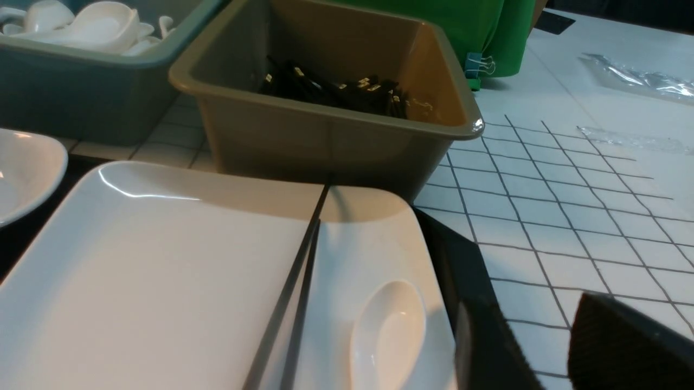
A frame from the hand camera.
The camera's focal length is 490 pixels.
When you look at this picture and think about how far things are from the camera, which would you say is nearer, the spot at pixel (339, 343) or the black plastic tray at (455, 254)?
spot at pixel (339, 343)
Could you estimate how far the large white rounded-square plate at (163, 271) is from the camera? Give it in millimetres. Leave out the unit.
306
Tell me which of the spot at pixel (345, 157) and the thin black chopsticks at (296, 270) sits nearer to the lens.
thin black chopsticks at (296, 270)
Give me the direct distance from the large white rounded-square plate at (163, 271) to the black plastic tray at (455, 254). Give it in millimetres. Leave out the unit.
189
